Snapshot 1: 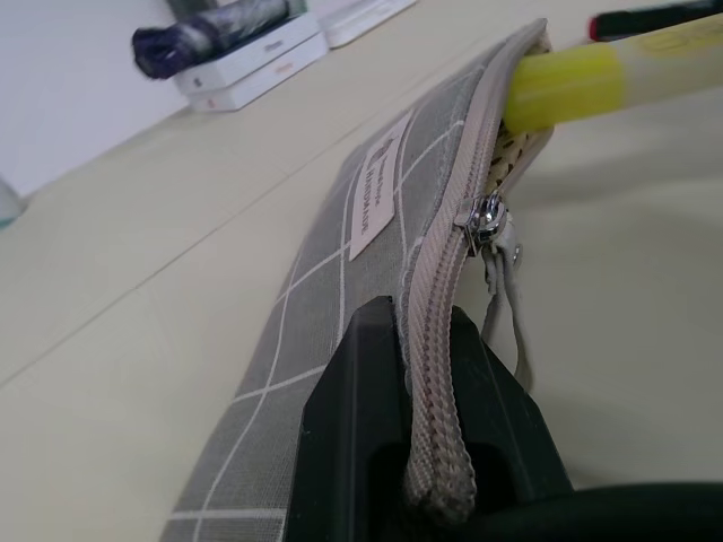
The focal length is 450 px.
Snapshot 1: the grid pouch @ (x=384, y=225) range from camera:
127 millimetres
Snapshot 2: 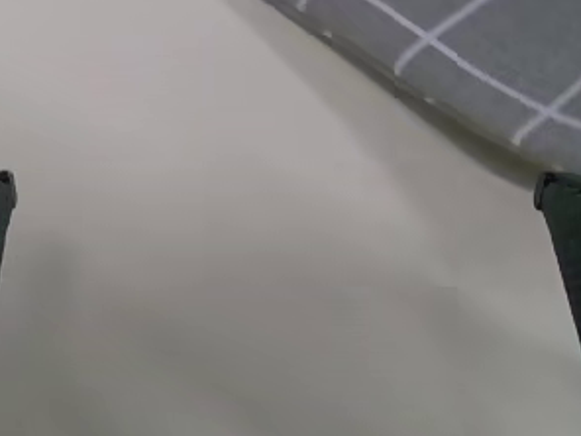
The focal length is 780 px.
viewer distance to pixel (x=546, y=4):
201 millimetres
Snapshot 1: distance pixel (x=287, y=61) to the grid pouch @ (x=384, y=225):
475 millimetres
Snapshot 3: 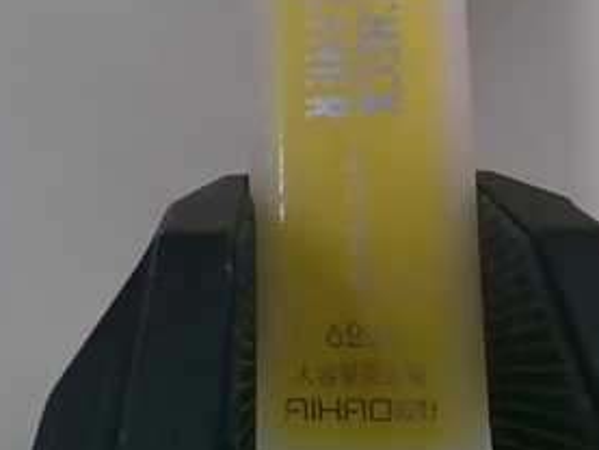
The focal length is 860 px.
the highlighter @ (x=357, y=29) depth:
87 millimetres
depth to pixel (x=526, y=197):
85 millimetres
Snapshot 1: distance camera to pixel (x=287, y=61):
527 millimetres
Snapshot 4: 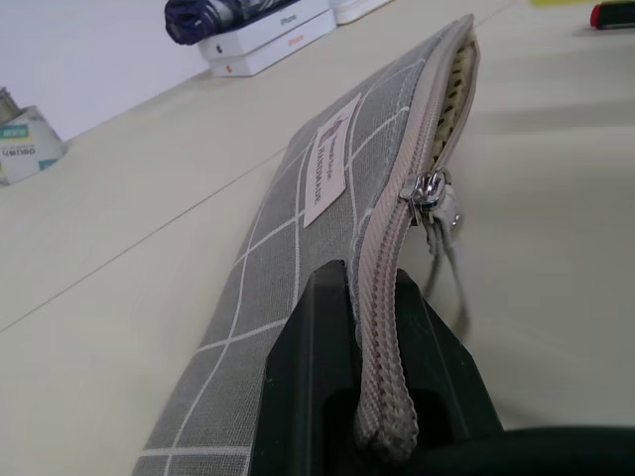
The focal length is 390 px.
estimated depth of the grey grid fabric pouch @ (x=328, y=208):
129 millimetres
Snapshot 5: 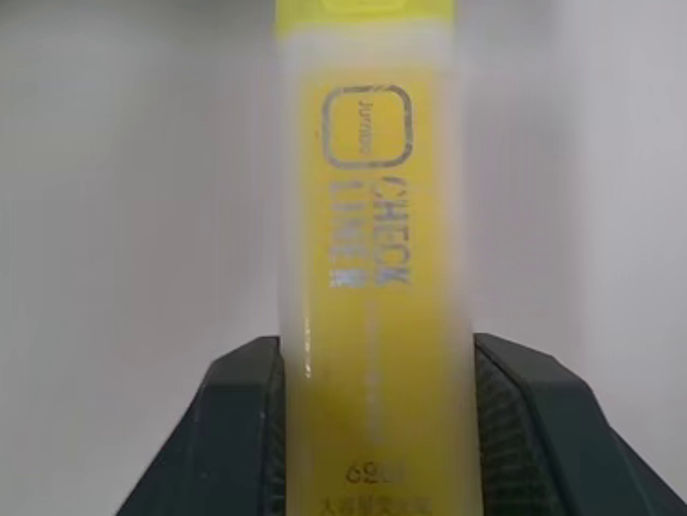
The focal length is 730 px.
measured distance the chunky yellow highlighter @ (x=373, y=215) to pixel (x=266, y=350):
21 millimetres
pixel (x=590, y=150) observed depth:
185 millimetres
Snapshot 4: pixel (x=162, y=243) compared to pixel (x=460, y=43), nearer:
pixel (x=460, y=43)
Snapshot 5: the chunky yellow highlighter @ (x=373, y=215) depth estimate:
89 millimetres
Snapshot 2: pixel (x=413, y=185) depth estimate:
165 millimetres
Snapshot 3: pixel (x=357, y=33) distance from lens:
87 millimetres
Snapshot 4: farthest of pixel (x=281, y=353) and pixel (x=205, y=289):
pixel (x=205, y=289)
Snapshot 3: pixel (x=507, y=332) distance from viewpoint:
80 millimetres
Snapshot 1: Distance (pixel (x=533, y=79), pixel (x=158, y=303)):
208 millimetres
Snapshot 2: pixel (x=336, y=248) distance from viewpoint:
151 millimetres
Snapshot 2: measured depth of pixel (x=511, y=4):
199 millimetres
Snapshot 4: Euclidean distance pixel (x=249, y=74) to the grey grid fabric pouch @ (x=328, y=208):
424 millimetres
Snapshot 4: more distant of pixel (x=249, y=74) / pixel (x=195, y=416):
pixel (x=249, y=74)
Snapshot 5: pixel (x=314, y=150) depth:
92 millimetres
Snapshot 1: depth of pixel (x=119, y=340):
225 millimetres
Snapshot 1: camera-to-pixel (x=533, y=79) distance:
140 millimetres
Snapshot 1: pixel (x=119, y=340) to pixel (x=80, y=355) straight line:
22 millimetres
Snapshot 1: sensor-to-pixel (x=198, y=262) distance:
262 millimetres
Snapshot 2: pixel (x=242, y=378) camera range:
129 millimetres
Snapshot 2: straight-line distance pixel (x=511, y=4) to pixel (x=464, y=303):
91 millimetres
